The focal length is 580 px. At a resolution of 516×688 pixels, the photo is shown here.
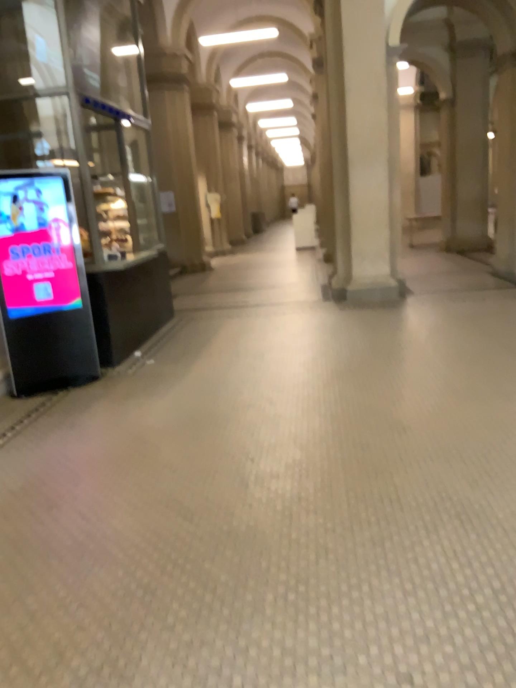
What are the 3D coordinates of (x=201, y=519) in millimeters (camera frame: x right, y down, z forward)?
(-273, 840, 2732)

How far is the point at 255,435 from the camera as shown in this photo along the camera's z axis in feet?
12.0

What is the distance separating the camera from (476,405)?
385 cm

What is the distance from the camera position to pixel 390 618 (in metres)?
1.99

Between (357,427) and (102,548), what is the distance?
1738mm

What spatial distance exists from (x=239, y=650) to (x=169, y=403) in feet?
8.53

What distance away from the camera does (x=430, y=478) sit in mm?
2912

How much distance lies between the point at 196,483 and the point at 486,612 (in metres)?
1.58

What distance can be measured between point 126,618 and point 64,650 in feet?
0.75

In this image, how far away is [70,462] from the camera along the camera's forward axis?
3.48m

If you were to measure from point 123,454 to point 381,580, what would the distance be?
188cm

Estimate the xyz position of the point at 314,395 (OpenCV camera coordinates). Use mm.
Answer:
(411, 394, 4262)

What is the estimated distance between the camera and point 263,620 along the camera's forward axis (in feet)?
6.64

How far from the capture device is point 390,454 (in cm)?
322

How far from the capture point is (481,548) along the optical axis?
233cm

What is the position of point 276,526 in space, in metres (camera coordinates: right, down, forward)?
(0.08, 0.84, 2.61)

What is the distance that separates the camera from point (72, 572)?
94.1 inches
